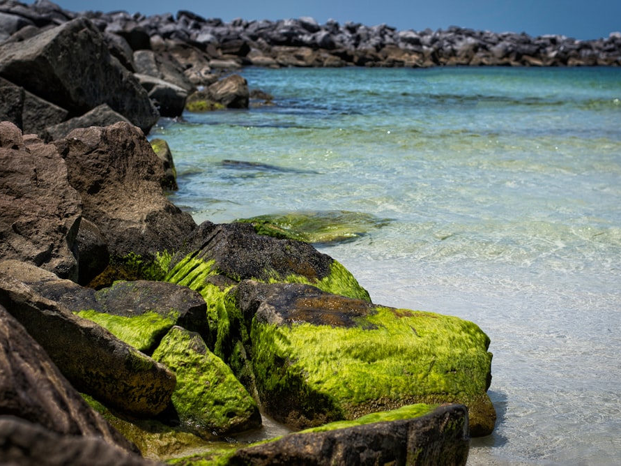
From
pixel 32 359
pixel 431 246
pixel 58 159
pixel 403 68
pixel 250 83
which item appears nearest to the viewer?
pixel 32 359

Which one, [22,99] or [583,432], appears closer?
[583,432]

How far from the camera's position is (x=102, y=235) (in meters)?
5.46

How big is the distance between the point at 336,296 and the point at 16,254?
1928 millimetres

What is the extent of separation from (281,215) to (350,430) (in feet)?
18.5

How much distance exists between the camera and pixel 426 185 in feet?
33.8

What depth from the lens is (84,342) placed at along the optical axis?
3275 millimetres

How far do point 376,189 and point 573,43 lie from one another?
74196 mm

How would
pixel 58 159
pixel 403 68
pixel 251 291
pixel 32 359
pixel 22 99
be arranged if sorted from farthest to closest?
1. pixel 403 68
2. pixel 22 99
3. pixel 58 159
4. pixel 251 291
5. pixel 32 359

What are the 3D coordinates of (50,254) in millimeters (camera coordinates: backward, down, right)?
(-4525, 129, -1578)

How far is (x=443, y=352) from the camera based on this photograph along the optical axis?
152 inches

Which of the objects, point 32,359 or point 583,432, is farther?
point 583,432

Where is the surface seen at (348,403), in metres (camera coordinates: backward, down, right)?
(-3.54, 0.81, 0.18)

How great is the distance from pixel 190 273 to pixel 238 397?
143 centimetres

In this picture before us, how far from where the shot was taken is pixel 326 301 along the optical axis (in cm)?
414

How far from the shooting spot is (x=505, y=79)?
139ft

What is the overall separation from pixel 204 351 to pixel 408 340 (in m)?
1.05

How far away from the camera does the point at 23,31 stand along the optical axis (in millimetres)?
14397

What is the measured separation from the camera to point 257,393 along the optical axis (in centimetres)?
391

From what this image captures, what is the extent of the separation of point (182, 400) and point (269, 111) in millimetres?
18117

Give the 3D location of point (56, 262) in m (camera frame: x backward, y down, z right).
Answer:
(-4.52, 0.18, -1.54)

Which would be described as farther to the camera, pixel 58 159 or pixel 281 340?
pixel 58 159

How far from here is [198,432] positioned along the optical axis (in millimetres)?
3559
